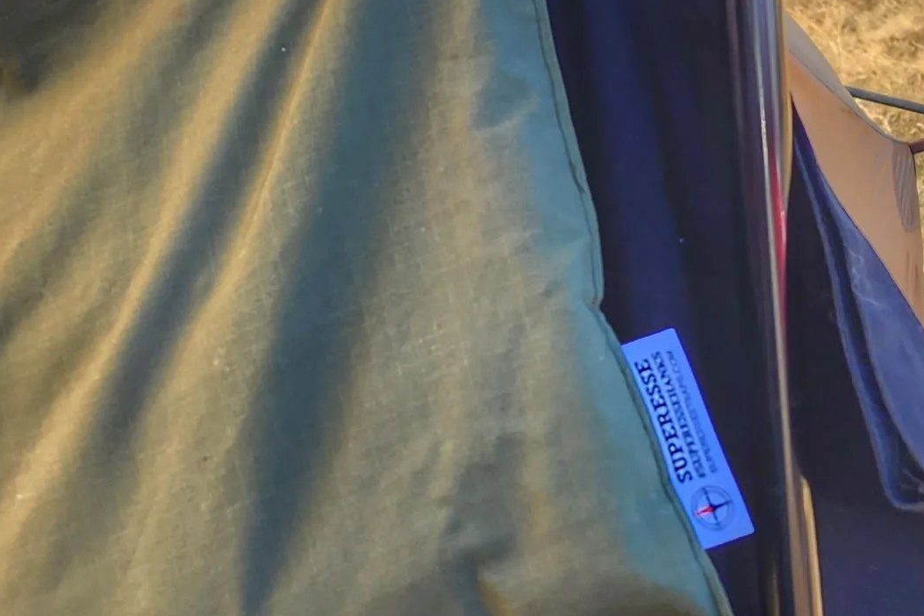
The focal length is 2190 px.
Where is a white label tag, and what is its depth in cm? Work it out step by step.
Location: (687, 438)
Endpoints: (648, 336), (728, 540)
Size in the image = sqrt((728 - 648)^2 + (540 - 336)^2) = 219 px
True size ≈ 6.9 cm
Depth = focal length * true size / size in the image = 2190 * 6.9 / 219 = 69.0 cm
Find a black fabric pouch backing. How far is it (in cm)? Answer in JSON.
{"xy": [852, 431], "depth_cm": 71.4}
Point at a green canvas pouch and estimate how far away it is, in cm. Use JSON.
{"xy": [211, 347], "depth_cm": 63.7}
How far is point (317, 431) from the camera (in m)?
0.628
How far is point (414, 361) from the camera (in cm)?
62.1
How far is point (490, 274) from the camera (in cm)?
61.9
